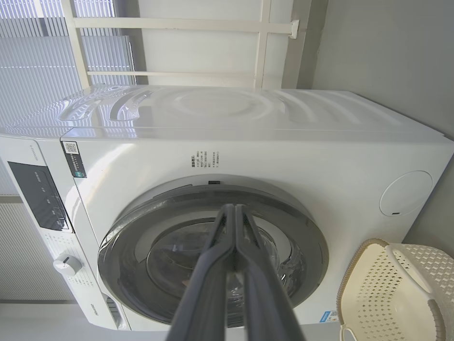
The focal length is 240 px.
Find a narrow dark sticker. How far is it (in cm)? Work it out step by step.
Location: (75, 158)
Endpoints: (68, 141), (79, 177)
Size in the image = sqrt((79 - 68)**2 + (177 - 141)**2) = 38 px
True size ~ 6.1 cm
Distance = focal length * true size / size in the image = 240 * 6.1 / 38 = 38.5 cm
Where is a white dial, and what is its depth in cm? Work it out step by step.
Location: (65, 264)
Endpoints: (59, 256), (76, 273)
Size in the image = sqrt((76 - 59)**2 + (273 - 256)**2) = 24 px
True size ~ 5.0 cm
Distance = focal length * true size / size in the image = 240 * 5.0 / 24 = 50.0 cm
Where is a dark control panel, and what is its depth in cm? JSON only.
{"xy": [38, 195], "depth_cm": 40.4}
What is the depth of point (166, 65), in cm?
104.2
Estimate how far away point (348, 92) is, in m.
0.667
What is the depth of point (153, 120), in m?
0.427
